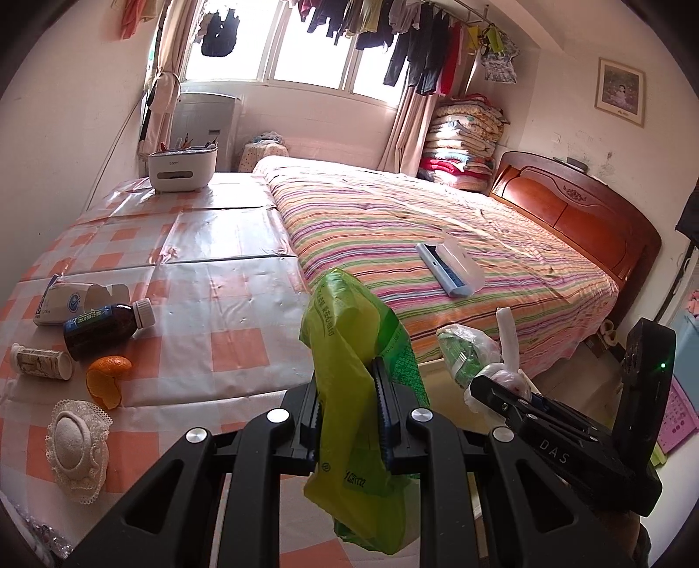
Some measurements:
Quick one: the spot at [228, 148] or the spot at [379, 185], which is farther out from the camera?
The spot at [228, 148]
Quick one: the spot at [397, 266] or the spot at [481, 90], which is farther out from the camera?
The spot at [481, 90]
Quick one: the spot at [259, 395] or the spot at [170, 183], which is farther out from the camera?
The spot at [170, 183]
How far does the spot at [433, 106] lie from the point of view of this shot?
2189 mm
